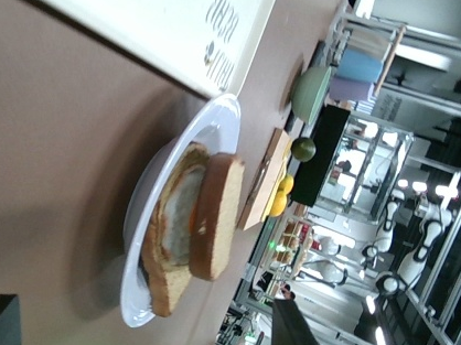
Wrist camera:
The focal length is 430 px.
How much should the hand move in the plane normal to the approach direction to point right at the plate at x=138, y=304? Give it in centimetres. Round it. left by 2 centimetres / down by 8 centimetres
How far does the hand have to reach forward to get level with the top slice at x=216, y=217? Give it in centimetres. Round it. 16 centimetres
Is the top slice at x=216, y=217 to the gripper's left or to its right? right
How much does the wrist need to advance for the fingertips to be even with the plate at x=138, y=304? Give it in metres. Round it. 0.19 metres
